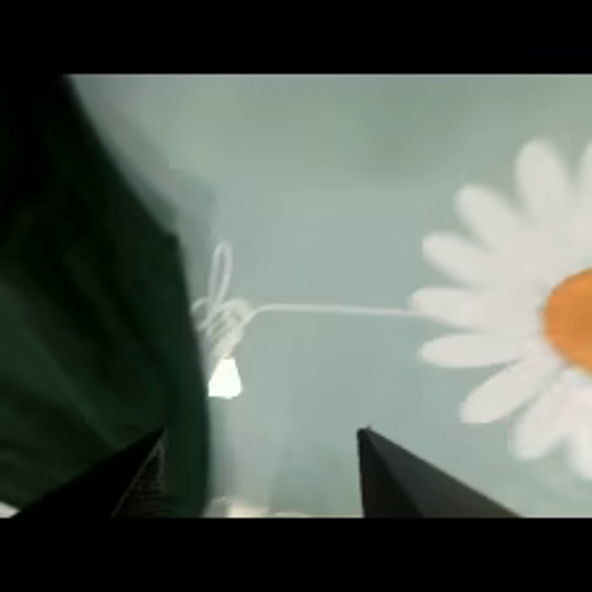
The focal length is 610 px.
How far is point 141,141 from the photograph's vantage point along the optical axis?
0.24m

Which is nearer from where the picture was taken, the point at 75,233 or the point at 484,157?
the point at 484,157

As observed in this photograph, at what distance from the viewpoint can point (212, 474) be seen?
0.32 m

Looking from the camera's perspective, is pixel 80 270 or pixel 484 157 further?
pixel 80 270

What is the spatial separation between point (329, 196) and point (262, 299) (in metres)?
0.06

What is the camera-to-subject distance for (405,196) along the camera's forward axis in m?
0.21

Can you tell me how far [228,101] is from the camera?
8.70 inches

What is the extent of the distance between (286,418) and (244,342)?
0.140 feet

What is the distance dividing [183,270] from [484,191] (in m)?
0.13

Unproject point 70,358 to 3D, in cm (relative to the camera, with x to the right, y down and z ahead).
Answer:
(-9.6, 1.5, 31.1)

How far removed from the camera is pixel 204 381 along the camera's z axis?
29.2 cm

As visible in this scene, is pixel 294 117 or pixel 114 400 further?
pixel 114 400

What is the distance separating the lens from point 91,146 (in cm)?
25.3

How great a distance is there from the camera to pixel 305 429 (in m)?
0.28

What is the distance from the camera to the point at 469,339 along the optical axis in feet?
0.74

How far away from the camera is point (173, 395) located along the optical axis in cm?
29.8

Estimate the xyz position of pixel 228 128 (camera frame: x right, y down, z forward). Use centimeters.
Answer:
(-1.1, -7.5, 22.5)

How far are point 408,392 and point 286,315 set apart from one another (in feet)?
0.19

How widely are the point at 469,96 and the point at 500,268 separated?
0.06 metres

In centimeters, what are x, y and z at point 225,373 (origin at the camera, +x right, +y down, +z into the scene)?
(-1.5, 2.1, 28.5)

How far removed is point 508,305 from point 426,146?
63 mm
